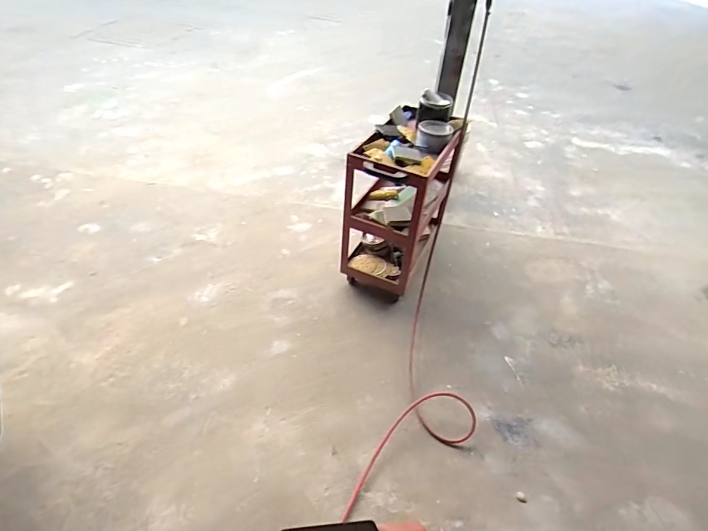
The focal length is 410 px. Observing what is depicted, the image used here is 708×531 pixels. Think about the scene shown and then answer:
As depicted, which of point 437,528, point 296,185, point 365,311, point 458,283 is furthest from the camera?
point 296,185

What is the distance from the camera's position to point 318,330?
1827 millimetres

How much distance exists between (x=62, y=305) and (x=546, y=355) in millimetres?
2128

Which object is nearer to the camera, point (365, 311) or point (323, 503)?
point (323, 503)

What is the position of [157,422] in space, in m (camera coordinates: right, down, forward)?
(-0.714, 0.569, 1.491)

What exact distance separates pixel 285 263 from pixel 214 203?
2.206 feet

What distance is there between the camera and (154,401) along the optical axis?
1.540m

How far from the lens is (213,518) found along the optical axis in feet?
4.254

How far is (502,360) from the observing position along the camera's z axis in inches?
68.69

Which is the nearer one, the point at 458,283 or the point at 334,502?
the point at 334,502

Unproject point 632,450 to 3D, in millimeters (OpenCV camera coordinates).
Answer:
(983, 651, 1451)

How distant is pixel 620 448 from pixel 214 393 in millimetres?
1500

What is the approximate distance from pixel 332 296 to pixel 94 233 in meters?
1.328

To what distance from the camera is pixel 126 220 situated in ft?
7.436

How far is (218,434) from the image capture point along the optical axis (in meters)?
1.487

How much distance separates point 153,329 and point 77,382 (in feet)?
1.074

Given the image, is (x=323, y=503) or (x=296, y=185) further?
(x=296, y=185)

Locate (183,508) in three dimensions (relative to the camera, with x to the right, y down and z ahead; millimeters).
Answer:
(-543, 776, 1314)

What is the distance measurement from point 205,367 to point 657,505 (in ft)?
5.465

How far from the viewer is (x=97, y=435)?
1.451 m

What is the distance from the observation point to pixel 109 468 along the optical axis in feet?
4.547

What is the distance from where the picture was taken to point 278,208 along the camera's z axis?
240.3 centimetres

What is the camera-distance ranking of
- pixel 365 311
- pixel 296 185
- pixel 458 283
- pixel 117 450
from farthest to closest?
1. pixel 296 185
2. pixel 458 283
3. pixel 365 311
4. pixel 117 450
